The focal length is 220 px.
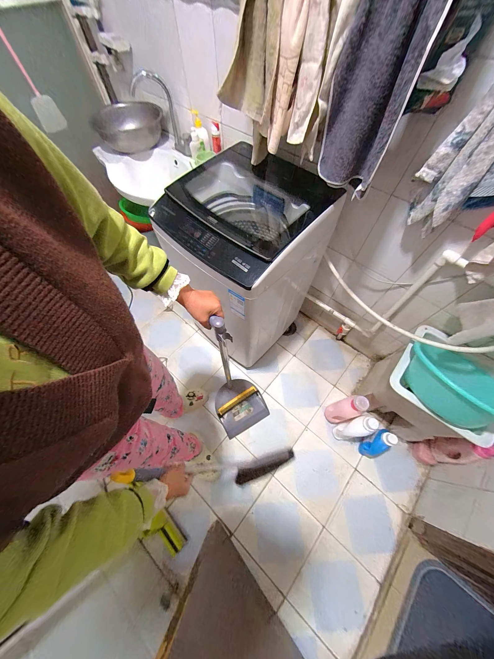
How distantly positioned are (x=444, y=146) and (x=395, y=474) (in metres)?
1.434

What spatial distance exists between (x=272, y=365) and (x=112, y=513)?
1127 millimetres

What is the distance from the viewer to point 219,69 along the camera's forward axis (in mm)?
861

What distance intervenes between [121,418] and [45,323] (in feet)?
0.507

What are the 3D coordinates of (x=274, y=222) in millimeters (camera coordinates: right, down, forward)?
(115, -448, 907)

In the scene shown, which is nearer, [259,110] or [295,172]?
[259,110]

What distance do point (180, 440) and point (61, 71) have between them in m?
1.922

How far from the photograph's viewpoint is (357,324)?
1253 mm

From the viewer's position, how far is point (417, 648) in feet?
3.160

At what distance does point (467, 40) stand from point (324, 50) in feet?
0.819

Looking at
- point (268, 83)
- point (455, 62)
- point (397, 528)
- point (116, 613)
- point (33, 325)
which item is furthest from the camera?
point (397, 528)

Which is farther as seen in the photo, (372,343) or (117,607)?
(372,343)

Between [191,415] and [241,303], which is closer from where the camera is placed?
[241,303]

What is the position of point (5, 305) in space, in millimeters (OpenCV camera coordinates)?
(-180, -18, 162)

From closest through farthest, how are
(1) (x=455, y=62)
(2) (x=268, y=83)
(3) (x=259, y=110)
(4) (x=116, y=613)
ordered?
(1) (x=455, y=62)
(2) (x=268, y=83)
(3) (x=259, y=110)
(4) (x=116, y=613)

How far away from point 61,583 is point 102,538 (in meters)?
0.051

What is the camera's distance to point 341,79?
1.548 ft

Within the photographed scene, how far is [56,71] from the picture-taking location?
110.6 cm

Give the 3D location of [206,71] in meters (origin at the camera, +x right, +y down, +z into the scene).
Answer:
(-0.168, -1.081, 0.909)

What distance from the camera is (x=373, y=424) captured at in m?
1.004

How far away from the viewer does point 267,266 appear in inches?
24.40

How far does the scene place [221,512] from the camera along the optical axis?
1.072m

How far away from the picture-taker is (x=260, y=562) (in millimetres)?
1018
